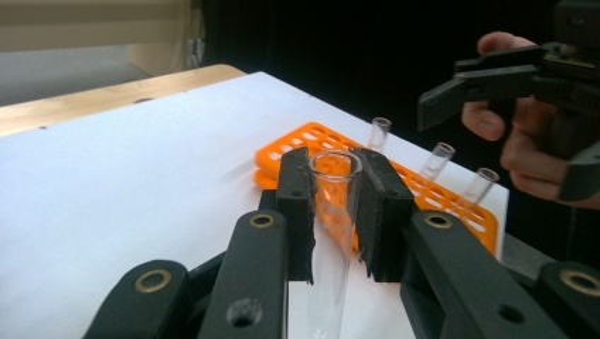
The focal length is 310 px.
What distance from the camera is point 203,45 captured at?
1.460 meters

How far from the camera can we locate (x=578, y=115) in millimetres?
199

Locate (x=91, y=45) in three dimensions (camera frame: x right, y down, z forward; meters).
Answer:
(-0.967, -0.574, 1.411)

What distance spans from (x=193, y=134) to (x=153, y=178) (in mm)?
99

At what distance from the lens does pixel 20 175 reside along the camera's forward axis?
286mm

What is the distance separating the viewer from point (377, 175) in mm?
89

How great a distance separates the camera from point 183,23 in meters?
1.680

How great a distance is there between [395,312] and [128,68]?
2.301 meters

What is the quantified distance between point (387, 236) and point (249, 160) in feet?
1.052

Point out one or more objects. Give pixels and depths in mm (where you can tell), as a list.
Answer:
- clear glass test tube (330, 239)
- orange rack (312, 139): 377 mm

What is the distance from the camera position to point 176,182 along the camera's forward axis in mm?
326

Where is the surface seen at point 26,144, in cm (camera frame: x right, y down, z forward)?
(-28.7, -2.6, 31.9)

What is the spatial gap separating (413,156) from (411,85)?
0.677 m

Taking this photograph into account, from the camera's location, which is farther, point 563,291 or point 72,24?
point 72,24

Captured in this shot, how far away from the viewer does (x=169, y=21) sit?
1642mm

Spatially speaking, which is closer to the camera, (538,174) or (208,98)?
(538,174)

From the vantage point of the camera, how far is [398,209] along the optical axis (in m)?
0.078

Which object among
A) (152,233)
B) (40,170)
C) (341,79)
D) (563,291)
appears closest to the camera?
(563,291)
